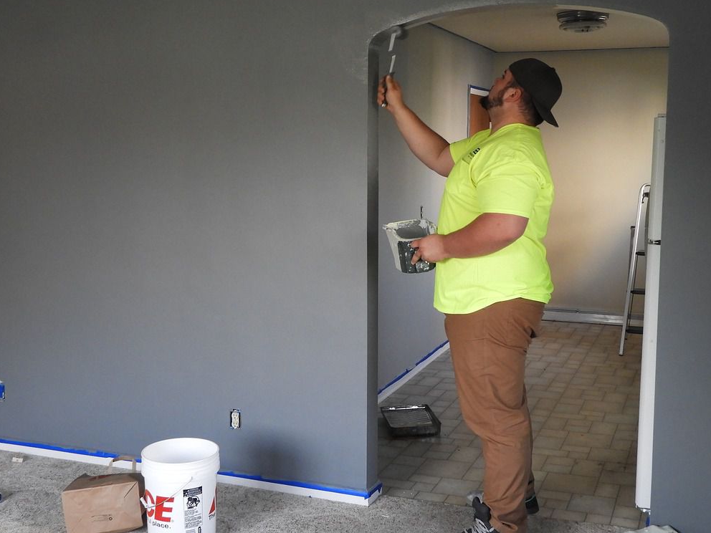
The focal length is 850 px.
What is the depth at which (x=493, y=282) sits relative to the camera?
3.10m

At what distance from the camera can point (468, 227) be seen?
302 centimetres

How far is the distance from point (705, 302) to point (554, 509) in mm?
1123

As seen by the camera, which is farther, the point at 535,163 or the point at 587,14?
the point at 587,14

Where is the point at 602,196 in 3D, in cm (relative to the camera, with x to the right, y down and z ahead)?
(220, -62, 754)

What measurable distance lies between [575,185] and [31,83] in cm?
501

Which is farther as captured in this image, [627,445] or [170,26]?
[627,445]

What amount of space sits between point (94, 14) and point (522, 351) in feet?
7.94

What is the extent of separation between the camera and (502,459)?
10.3ft

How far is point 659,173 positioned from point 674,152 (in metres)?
0.21

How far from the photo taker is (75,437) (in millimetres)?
4174

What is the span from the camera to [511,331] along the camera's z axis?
10.2 feet

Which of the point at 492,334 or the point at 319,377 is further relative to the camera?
the point at 319,377

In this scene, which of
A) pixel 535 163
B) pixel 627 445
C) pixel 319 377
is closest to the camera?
pixel 535 163

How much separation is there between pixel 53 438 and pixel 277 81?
6.88ft

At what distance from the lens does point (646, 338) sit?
3.32 m

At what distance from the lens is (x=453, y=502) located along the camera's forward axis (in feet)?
12.1

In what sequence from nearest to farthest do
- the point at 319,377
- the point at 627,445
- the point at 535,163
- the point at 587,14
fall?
the point at 535,163, the point at 319,377, the point at 627,445, the point at 587,14

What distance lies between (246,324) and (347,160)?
868 millimetres

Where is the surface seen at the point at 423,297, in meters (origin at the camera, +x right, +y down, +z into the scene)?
(0.48, 0.22, 6.01)

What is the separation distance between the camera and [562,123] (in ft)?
24.8

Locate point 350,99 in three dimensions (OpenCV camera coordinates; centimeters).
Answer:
(-2, -69, 347)

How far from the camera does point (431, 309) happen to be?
6.22m
